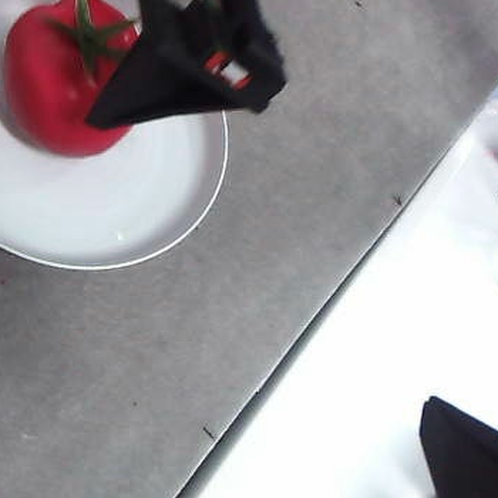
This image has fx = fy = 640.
Query: From the fingertips, how would one move along the gripper's axes to arrive at the tomato at (49, 80)?
Result: 6.9 centimeters left; 4.3 centimeters up; 22.7 centimeters forward
Query: How far should you strafe to line up with the plate at (49, 204)?
Result: 7.8 centimeters left
Query: depth of the plate at (49, 204)
Result: 36.4 centimeters
